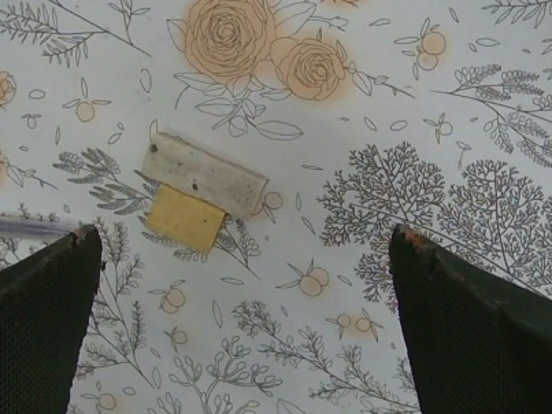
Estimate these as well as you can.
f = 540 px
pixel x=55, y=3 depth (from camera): 23.8 cm
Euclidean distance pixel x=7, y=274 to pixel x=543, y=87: 21.6 cm
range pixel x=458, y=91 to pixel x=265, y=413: 17.7 cm
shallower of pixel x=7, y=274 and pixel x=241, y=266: Pixel x=7, y=274
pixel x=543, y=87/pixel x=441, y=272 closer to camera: Pixel x=441, y=272
